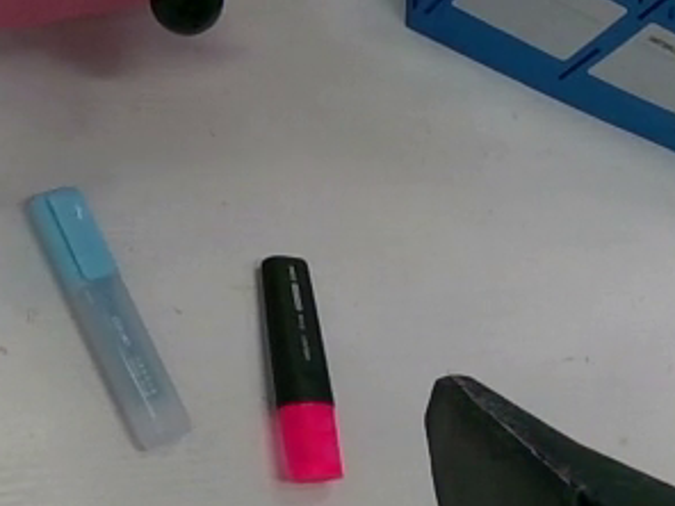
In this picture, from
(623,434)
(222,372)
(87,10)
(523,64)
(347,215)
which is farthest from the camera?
(523,64)

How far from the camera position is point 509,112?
22.74 inches

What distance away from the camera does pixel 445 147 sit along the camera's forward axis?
20.97 inches

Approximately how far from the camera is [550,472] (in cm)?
10.1

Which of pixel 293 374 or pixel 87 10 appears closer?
pixel 87 10

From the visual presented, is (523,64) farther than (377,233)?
Yes

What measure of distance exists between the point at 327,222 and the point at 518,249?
12.9 cm

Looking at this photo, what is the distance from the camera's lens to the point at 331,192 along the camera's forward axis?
0.471 meters

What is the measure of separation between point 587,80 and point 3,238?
0.388 meters

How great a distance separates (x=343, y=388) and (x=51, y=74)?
7.91 inches

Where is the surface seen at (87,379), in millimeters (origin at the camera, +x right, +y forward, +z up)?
(-102, 357, -52)

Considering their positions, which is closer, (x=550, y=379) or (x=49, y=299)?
(x=49, y=299)

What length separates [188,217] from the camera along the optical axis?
416 mm

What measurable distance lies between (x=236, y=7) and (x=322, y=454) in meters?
0.248

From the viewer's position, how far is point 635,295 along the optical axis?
1.866 ft

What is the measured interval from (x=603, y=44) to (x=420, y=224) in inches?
6.73

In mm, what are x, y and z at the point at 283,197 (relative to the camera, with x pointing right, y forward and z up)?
(-28, 452, 28)

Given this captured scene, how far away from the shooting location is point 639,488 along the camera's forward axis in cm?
9.9

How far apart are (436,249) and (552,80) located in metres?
0.168

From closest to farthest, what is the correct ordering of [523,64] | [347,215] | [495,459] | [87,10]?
[495,459], [87,10], [347,215], [523,64]

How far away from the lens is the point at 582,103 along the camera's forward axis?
61.3 centimetres

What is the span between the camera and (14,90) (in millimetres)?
393

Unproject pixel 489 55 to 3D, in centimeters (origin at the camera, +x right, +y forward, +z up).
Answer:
(9.2, 57.7, 12.2)
